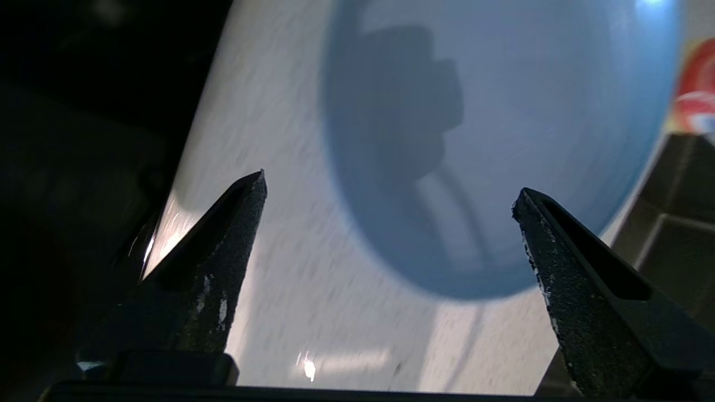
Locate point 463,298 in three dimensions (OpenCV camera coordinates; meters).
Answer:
(0.057, 0.052, 0.199)

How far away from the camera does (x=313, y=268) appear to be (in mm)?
181

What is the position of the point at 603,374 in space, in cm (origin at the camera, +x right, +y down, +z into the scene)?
(5.4, 3.8, 8.0)

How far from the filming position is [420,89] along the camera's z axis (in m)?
0.174

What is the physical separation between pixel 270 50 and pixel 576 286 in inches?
5.41

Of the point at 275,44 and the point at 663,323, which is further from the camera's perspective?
the point at 275,44

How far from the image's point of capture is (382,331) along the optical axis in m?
0.209

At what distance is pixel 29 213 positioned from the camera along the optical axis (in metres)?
0.129

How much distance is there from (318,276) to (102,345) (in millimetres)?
123

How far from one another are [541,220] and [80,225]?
0.164 meters

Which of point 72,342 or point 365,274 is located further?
point 365,274

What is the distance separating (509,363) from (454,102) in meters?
0.195

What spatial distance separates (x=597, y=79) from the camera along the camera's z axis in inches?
8.32

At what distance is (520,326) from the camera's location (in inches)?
10.04

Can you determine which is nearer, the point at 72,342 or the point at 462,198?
the point at 72,342

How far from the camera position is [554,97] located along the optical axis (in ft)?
0.675

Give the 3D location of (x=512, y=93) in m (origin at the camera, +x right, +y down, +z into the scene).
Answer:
(0.083, -0.060, 0.194)

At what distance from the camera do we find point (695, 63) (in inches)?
8.09

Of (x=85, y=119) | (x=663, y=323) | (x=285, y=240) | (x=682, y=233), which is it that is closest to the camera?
(x=663, y=323)

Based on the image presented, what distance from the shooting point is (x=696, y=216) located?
0.584 metres

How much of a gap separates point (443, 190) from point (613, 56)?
0.435 ft

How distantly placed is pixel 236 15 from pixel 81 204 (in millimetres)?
94

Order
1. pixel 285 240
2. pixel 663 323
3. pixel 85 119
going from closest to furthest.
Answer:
pixel 663 323 < pixel 85 119 < pixel 285 240
